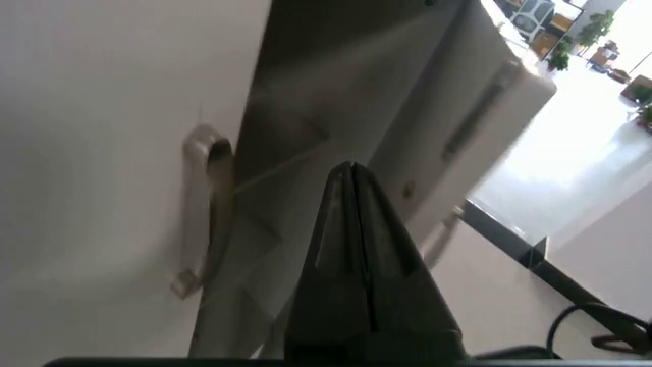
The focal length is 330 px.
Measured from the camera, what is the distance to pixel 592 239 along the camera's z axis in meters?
1.12

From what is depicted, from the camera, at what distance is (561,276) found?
3.961 feet

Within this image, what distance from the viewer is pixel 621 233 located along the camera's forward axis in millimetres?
1073

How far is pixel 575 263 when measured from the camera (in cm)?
117.3
